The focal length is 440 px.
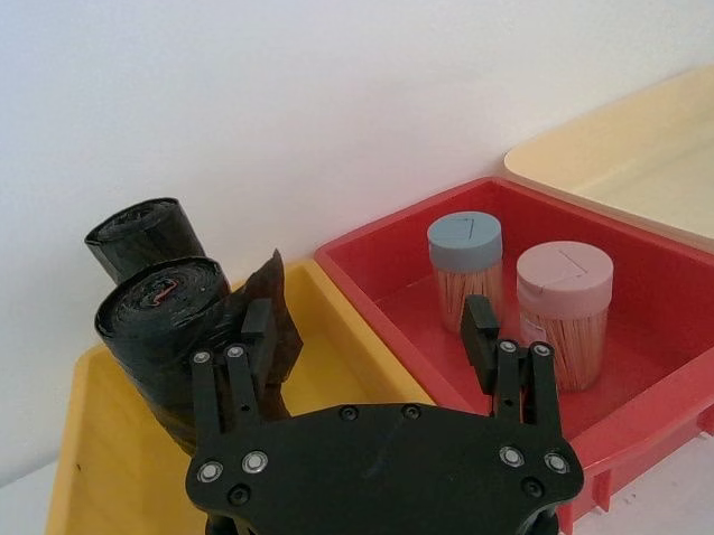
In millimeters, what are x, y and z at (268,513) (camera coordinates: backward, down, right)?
(-97, 54, -20)

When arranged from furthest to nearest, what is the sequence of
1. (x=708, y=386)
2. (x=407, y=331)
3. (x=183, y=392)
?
1. (x=407, y=331)
2. (x=708, y=386)
3. (x=183, y=392)

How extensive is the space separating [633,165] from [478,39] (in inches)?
10.23

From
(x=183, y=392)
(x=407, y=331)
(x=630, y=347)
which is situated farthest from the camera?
(x=407, y=331)

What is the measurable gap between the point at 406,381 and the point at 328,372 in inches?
4.77

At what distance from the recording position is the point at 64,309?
0.297 metres

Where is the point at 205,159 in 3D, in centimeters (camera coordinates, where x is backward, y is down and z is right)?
(-30.1, -7.4, -10.3)

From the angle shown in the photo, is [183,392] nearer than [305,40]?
Yes

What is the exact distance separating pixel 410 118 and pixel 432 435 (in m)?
0.299

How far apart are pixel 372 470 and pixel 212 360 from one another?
0.068 m

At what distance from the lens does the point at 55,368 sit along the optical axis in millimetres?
309

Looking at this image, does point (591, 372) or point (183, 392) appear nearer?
point (183, 392)

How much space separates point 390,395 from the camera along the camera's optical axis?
234 millimetres

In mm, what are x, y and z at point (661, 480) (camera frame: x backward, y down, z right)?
(-225, 110, 157)

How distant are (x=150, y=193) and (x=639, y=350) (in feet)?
1.118

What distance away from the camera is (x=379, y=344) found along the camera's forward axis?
0.812ft

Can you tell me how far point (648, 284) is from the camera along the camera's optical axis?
27.8 centimetres

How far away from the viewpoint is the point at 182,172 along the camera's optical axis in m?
0.297

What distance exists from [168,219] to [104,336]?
0.322ft

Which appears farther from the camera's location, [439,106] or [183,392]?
[439,106]

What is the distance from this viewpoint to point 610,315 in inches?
12.53

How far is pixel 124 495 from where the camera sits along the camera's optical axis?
25.7 centimetres

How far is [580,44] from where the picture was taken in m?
0.413
